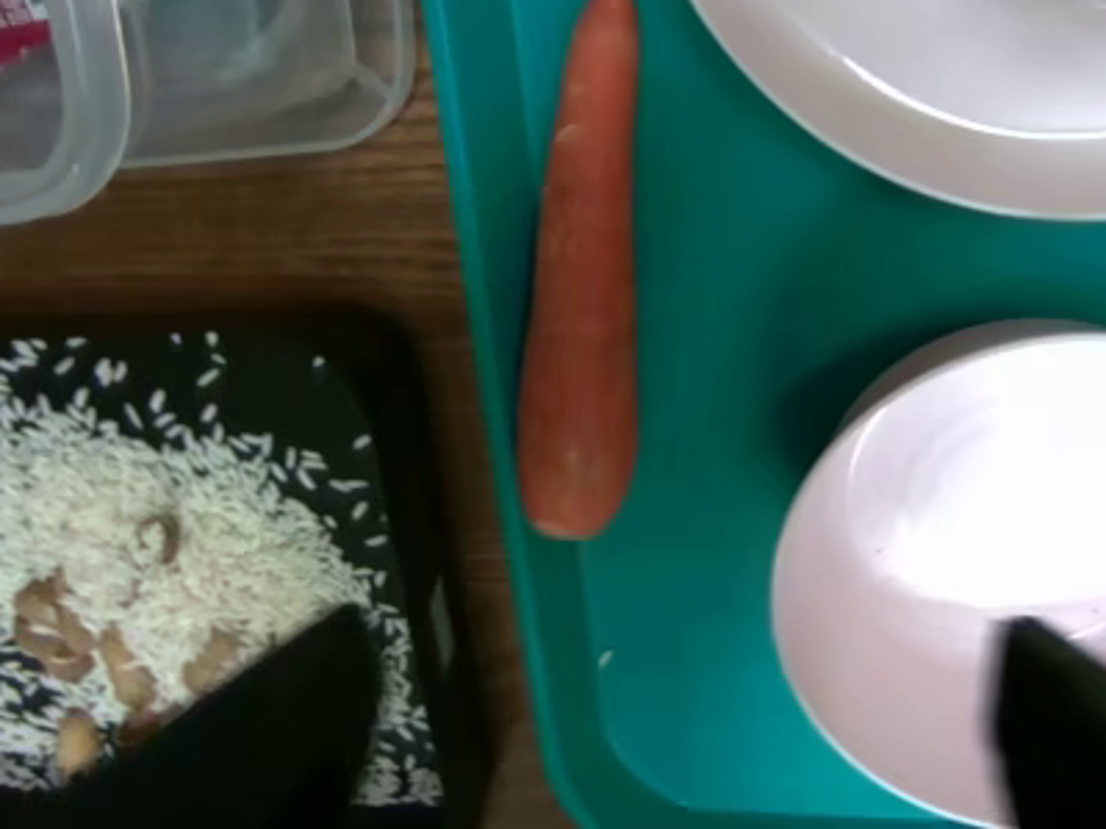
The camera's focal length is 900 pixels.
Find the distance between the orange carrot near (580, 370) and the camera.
Around 20.6cm.

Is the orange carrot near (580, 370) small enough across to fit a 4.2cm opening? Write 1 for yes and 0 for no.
1

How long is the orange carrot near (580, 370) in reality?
Looks like 11.9cm.

